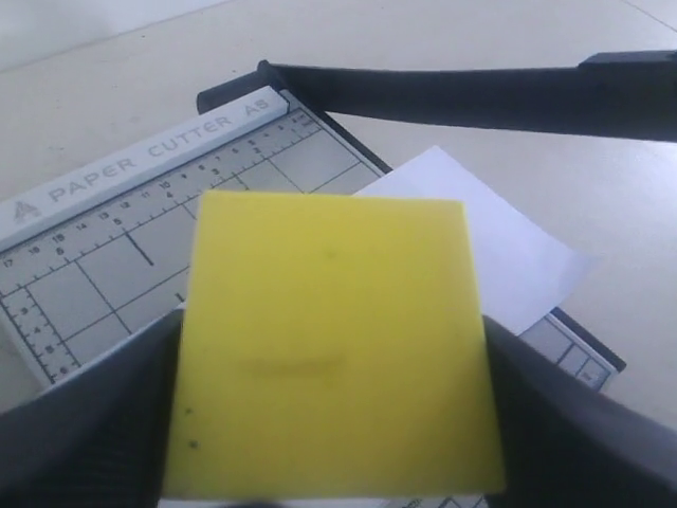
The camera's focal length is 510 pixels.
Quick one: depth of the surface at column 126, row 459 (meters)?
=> The camera is 0.078 meters from the surface at column 126, row 459.
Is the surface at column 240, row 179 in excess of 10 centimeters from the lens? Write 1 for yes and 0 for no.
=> 1
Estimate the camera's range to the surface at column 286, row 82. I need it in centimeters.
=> I'd estimate 29.5 centimeters.
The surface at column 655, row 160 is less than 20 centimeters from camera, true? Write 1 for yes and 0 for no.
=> 0
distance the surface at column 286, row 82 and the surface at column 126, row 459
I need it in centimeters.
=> Around 24.8 centimeters, point to point.
